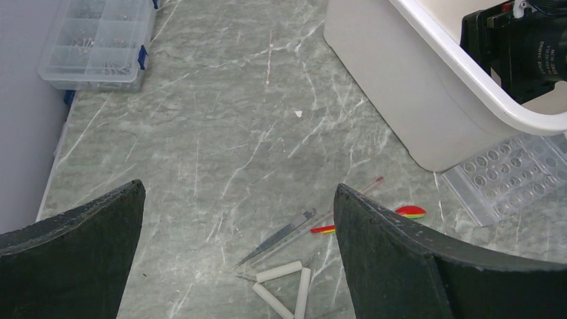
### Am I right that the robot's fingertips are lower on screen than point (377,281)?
no

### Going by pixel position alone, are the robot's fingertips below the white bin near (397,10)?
yes

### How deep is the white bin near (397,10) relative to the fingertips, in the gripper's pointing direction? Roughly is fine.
9 in

